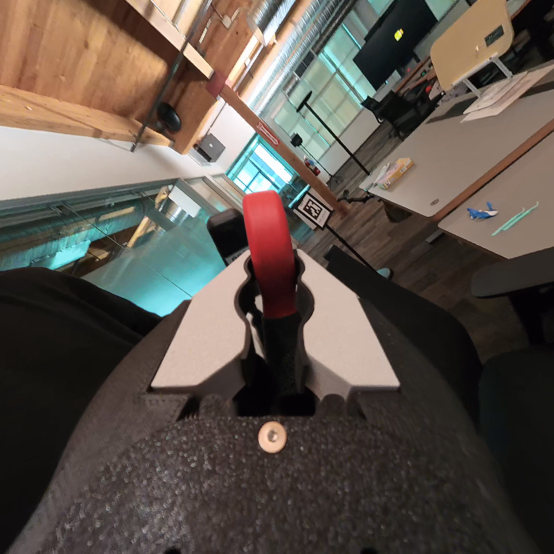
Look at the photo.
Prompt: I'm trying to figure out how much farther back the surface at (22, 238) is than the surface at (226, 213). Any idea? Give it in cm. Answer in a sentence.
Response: In this image, the surface at (22, 238) is behind the surface at (226, 213) by roughly 153.0 cm.

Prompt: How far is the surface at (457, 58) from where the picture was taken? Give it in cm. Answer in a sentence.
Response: The surface at (457, 58) has a depth from the camera of 112.1 cm.

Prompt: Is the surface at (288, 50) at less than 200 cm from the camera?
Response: No

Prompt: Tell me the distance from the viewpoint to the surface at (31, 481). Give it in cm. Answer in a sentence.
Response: The z-distance from the camera to the surface at (31, 481) is 18.6 cm.

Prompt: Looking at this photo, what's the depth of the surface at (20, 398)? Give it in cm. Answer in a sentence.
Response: From the viewpoint of this photo, the surface at (20, 398) is 21.7 cm away.

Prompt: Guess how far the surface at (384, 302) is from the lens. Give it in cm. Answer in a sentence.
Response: The camera sees the surface at (384, 302) at a depth of 57.6 cm.

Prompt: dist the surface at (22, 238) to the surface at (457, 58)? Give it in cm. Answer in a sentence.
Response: The direct distance between the surface at (22, 238) and the surface at (457, 58) works out to 301.6 cm.

